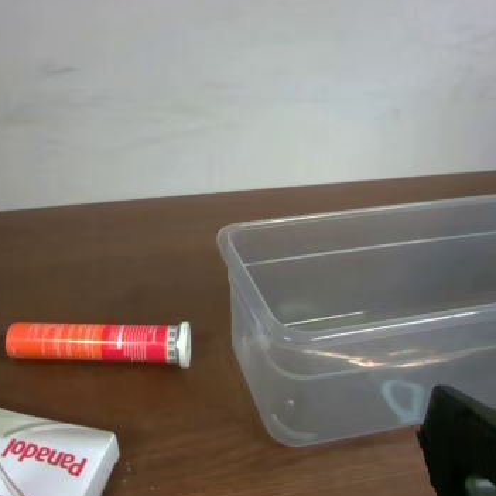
> Which horizontal and vertical shift centers the end effector on the box located at (50, 459)? Roughly is fine.
8 cm left and 14 cm down
> How far ahead of the fingertips, in the direction they point, is the box located at (50, 459)? Roughly is fine.
About 10 cm
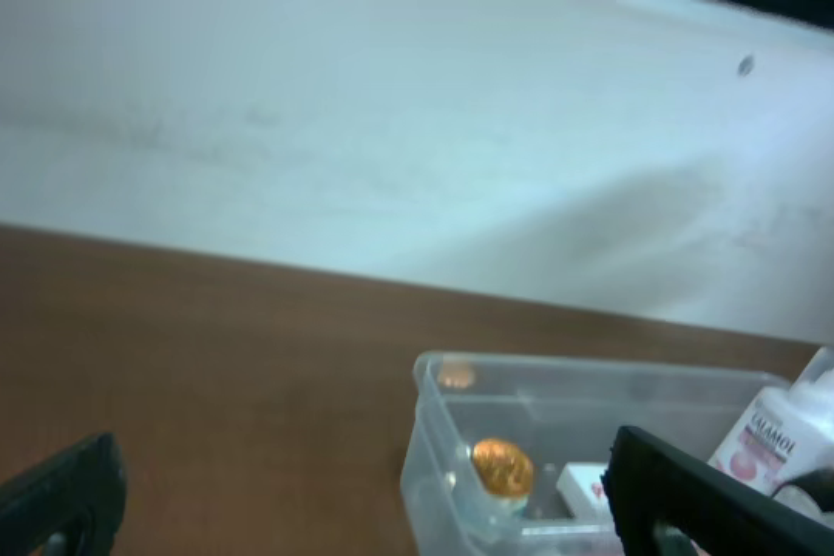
> How far ahead of the fingertips, in the direction they point, is the box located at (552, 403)? Roughly is fine.
About 22 cm
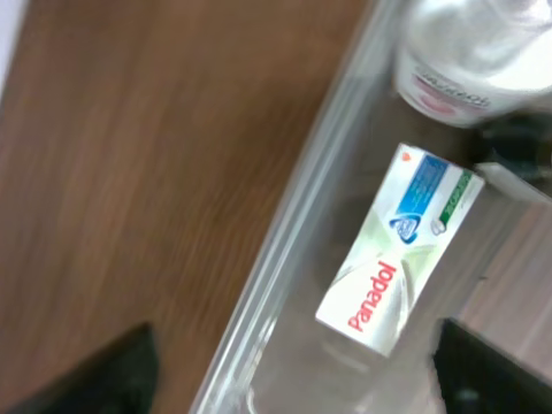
> How far ahead of the fingertips, in the direction they point, is the white Panadol box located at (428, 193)? Roughly is fine.
About 12 cm
